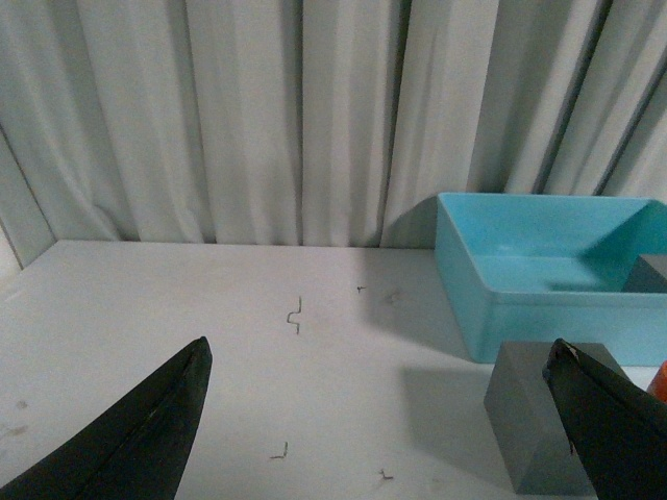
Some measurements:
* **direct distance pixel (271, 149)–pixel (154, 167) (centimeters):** 16.6
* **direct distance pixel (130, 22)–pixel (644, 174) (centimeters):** 69.0
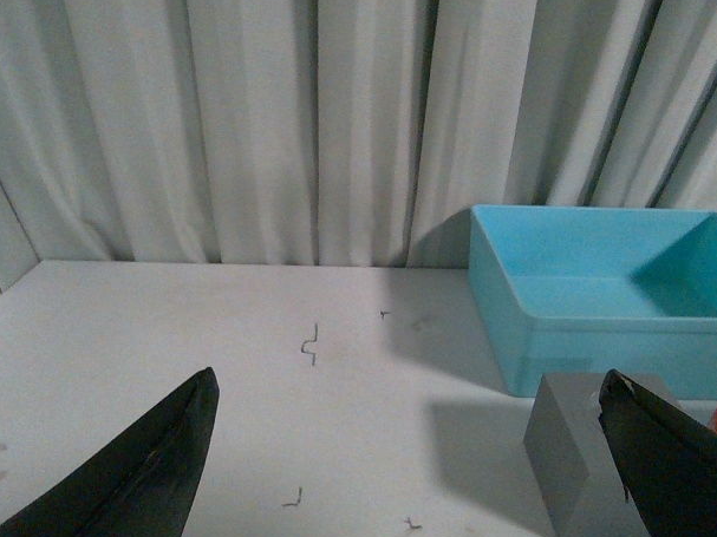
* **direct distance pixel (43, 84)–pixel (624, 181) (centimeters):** 69.1
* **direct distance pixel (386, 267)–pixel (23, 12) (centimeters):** 50.1
